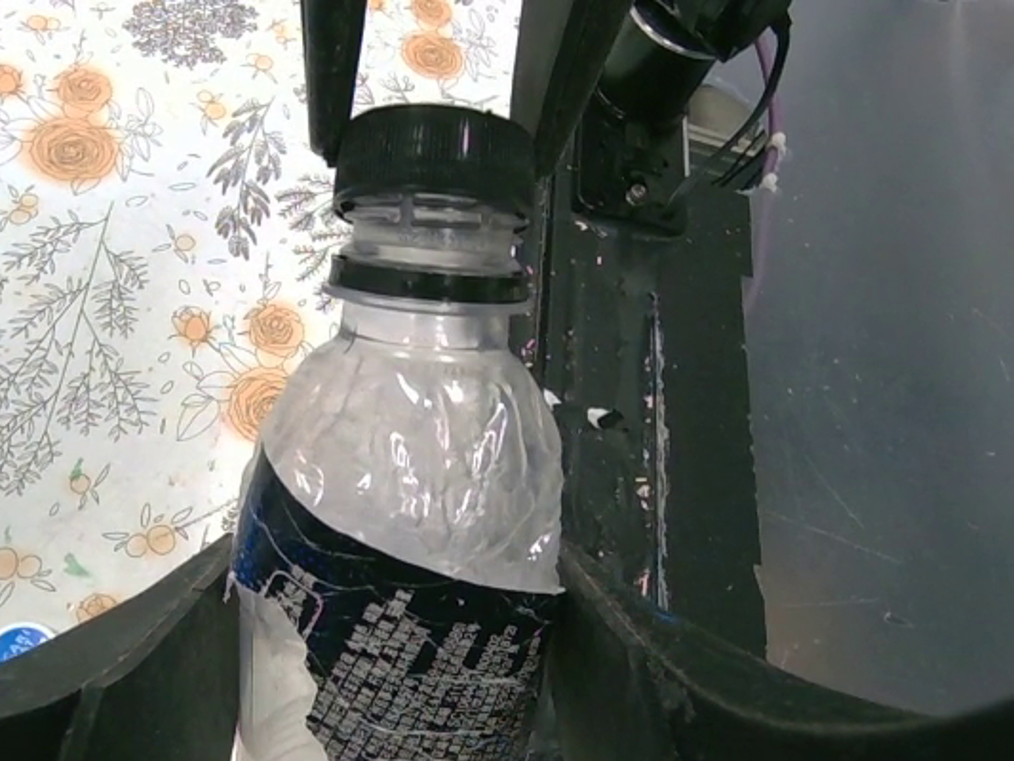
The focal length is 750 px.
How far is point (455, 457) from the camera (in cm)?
10.3
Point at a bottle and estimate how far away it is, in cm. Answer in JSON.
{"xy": [392, 571], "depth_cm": 10.0}
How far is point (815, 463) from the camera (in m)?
0.402
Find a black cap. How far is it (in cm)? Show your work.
Position in the image: (451, 151)
Opposite edges: (340, 158), (534, 162)
Apparent size = √((534 − 340)² + (162 − 158)²) = 194 px
Real size ≈ 2.8 cm
Depth = focal length × real size / apparent size = 750 × 2.8 / 194 = 10.8 cm
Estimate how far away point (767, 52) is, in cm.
48.9
